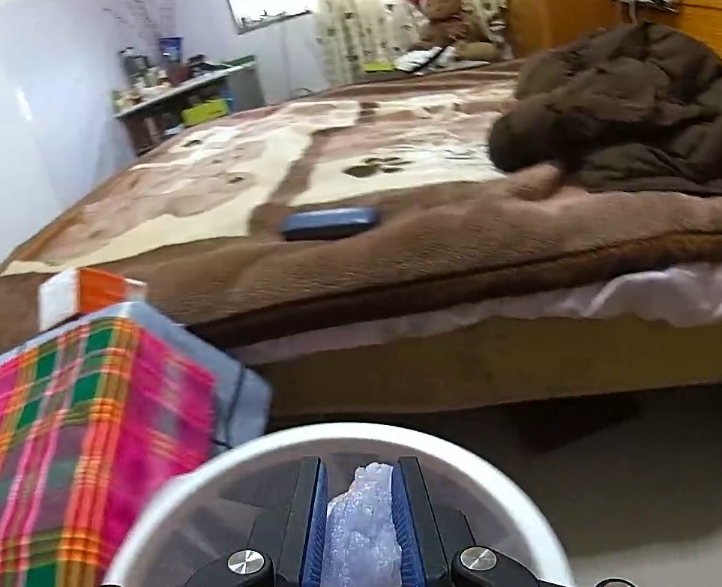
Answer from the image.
<question>Am I right that point (x=444, y=484) is closer to the camera than point (x=82, y=283), or not? Return a boolean.</question>
<answer>True</answer>
<question>Compute the depth of the white round trash bin located at (x=521, y=499) in camera coordinates. Reply in plain English.</question>
<answer>That's 19.0 cm.</answer>
